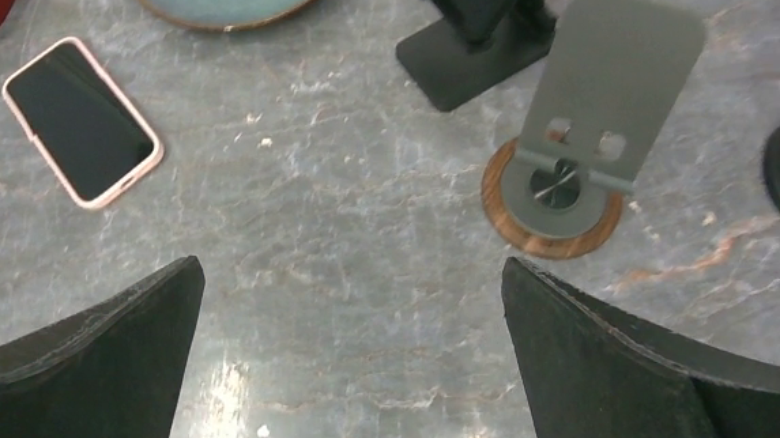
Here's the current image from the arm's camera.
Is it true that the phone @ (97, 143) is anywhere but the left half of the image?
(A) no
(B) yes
A
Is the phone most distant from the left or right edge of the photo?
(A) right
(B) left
A
